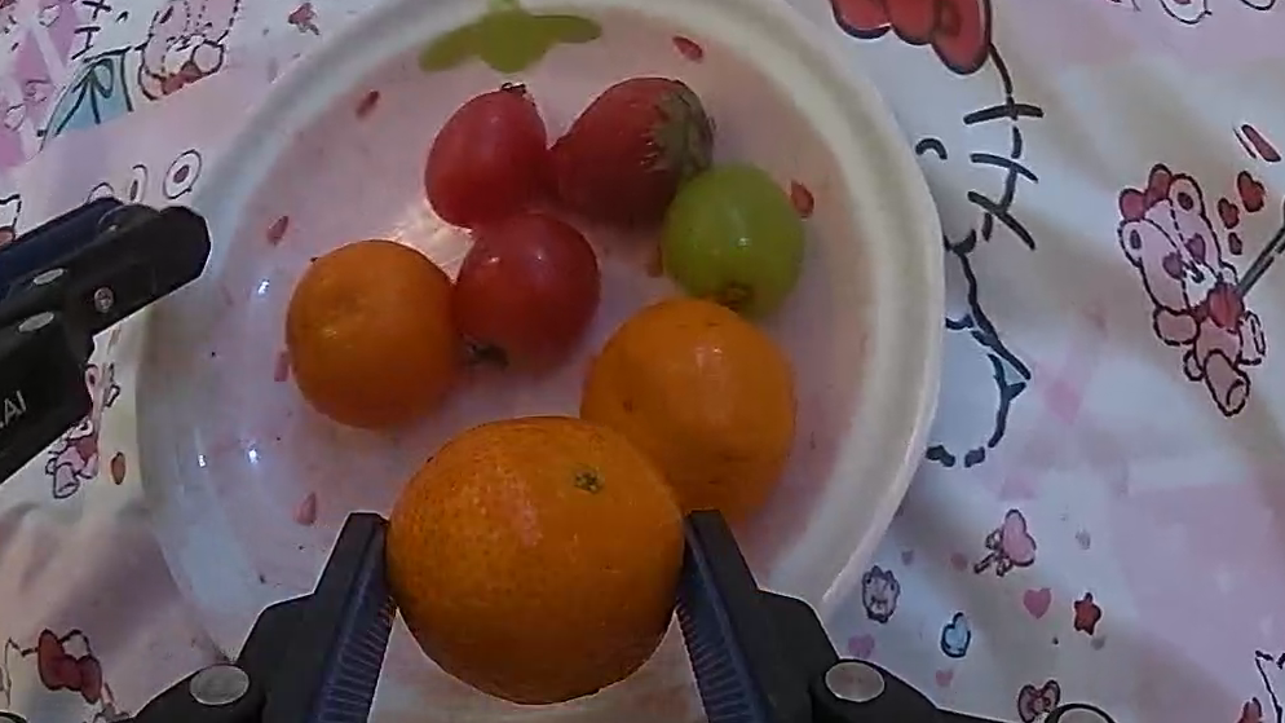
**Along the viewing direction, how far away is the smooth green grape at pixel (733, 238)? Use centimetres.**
15.2 centimetres

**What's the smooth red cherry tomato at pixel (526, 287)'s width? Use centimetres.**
3.1 centimetres

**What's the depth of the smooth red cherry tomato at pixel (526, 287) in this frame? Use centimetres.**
17.0 centimetres

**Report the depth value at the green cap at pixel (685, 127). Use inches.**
6.5 inches

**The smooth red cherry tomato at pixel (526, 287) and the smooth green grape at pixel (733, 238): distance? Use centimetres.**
4.5 centimetres

